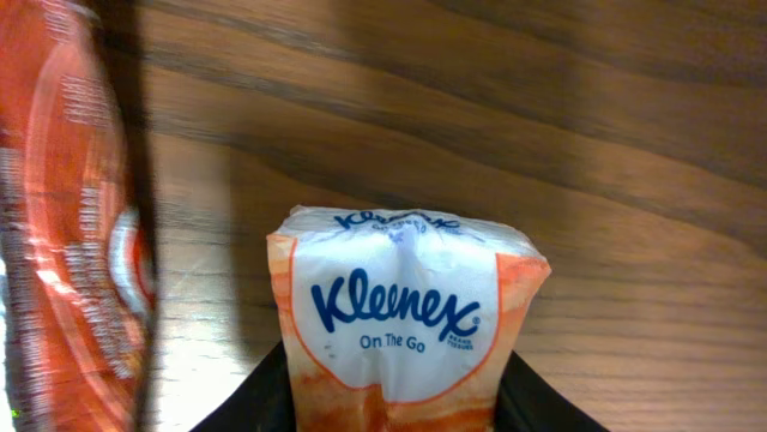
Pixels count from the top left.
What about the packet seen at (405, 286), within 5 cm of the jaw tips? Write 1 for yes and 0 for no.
1

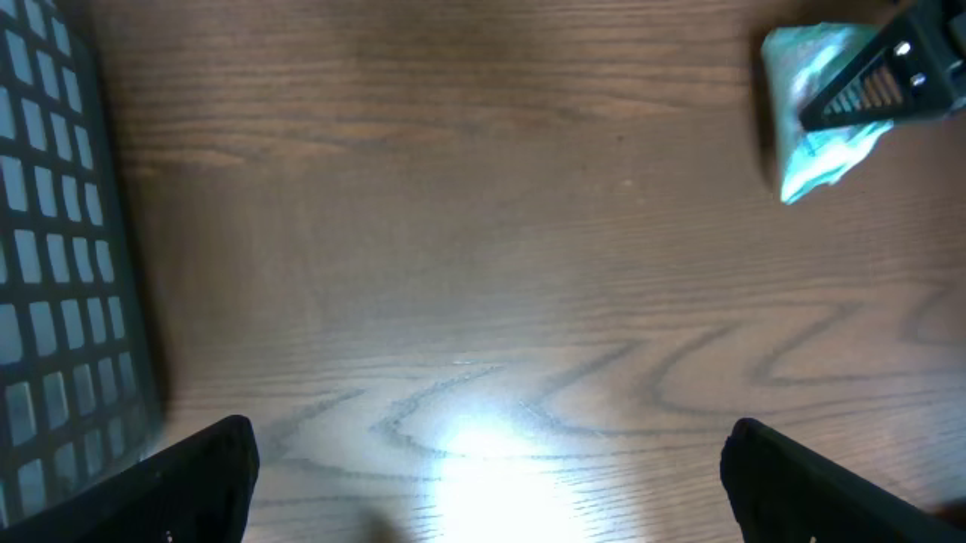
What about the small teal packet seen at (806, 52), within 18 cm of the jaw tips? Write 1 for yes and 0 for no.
0

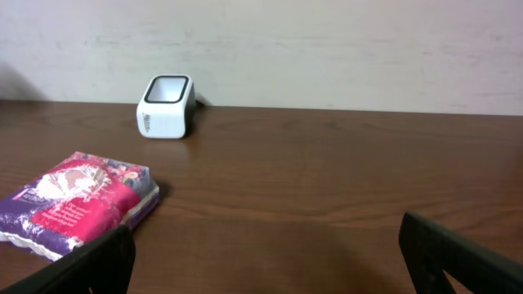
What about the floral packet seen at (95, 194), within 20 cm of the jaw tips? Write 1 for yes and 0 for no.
0

